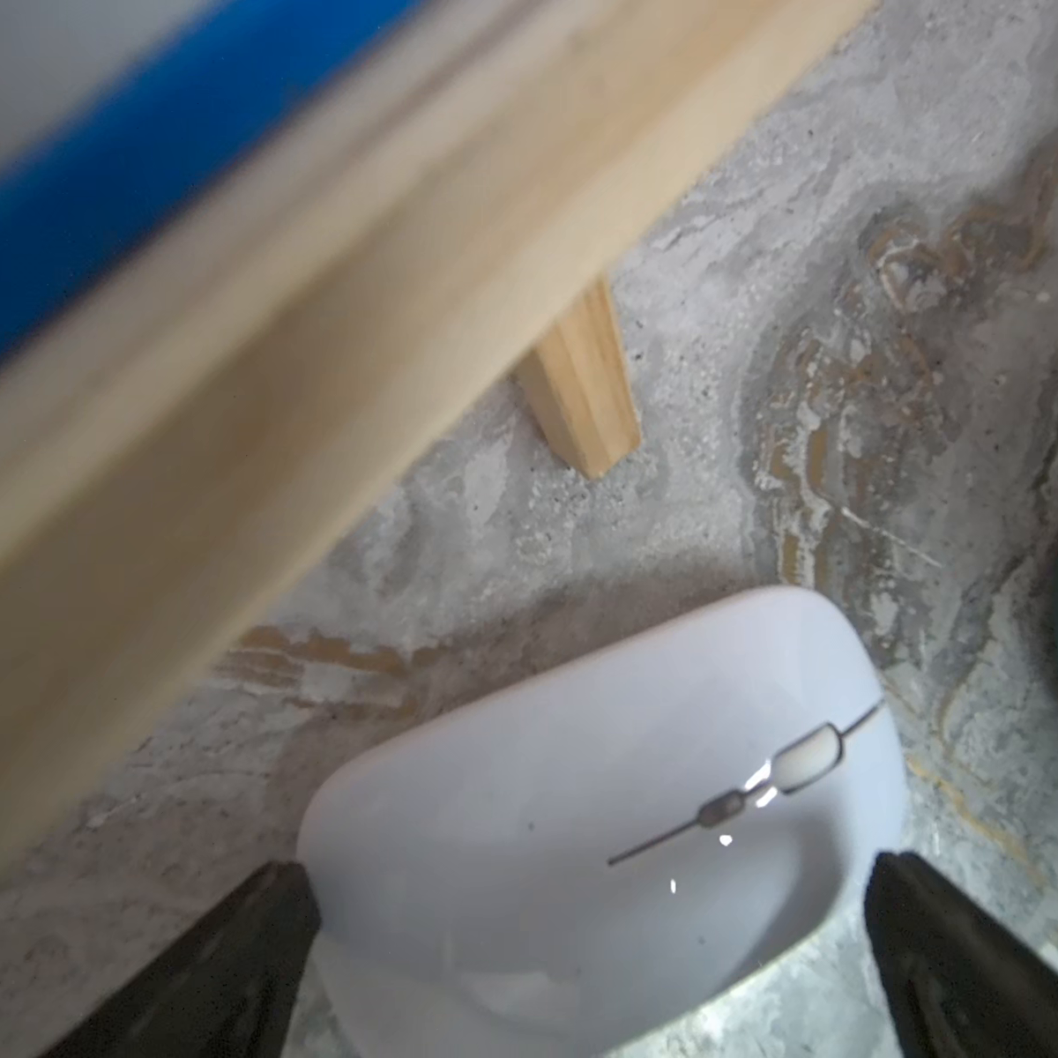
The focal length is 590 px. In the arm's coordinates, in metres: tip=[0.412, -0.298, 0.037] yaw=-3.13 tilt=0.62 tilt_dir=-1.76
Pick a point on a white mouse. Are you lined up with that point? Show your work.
White mouse: at (600, 805)
Spot straight below the gripper: (590, 874)
Gap right in the image: about 0.000 m
Gap up in the image: about 0.011 m
Image right, in the arm's axes = (cos(yaw), sin(yaw)) = (cos(-3.13), sin(-3.13)) = (-1.000, -0.012)
Image up, in the arm's axes = (-sin(yaw), cos(yaw)) = (0.012, -1.000)
Move = gap right * image right + gap up * image up = 0.000 * (-1.000, -0.012) + 0.011 * (0.012, -1.000) = (0.000, -0.011) m
Target = tip + move = (0.412, -0.298) + (0.000, -0.011) = (0.412, -0.309) m
Length of the move = sqrt(0.000^2 + (-0.011)^2) = 0.011 m
Lined up (within 0.02 m)? 0.011 < 0.02, so yes
